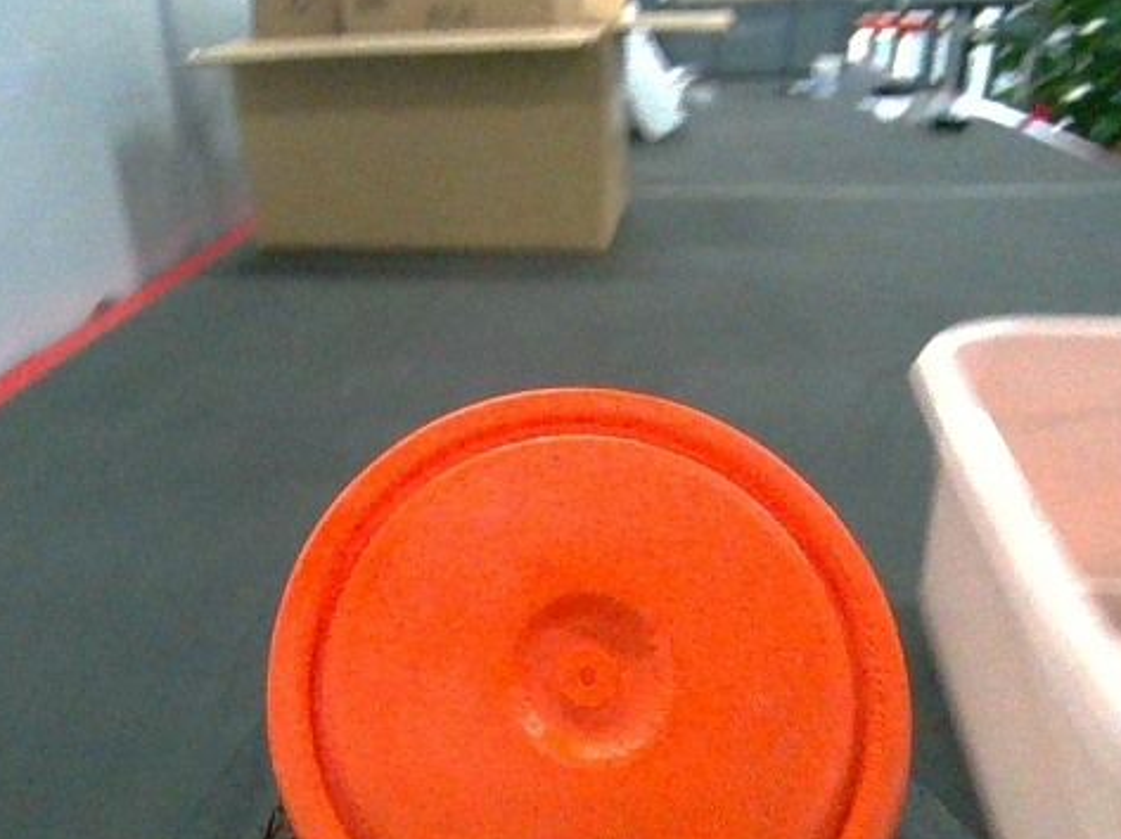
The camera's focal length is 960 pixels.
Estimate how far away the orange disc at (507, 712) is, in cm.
6.8
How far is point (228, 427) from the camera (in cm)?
77.3
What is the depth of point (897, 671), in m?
0.07
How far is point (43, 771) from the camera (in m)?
0.44
